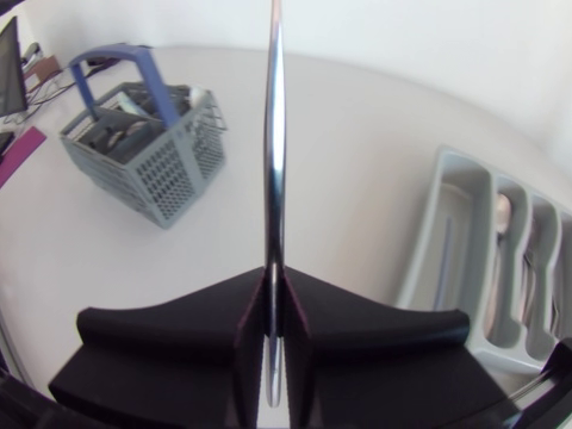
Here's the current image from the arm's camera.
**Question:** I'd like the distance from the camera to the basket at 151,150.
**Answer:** 251 mm.

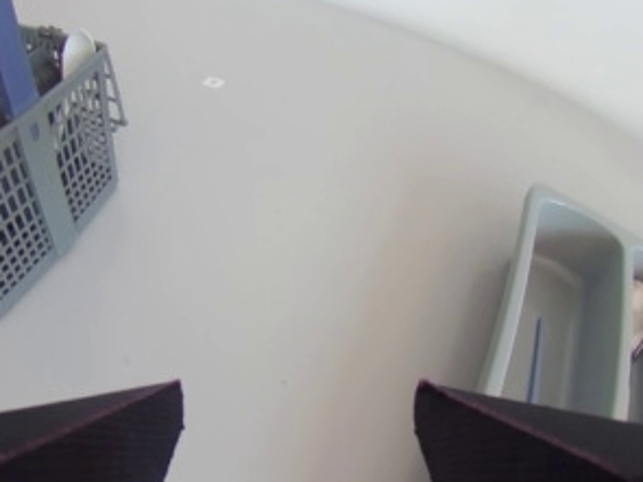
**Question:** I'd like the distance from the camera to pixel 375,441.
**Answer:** 288 mm.

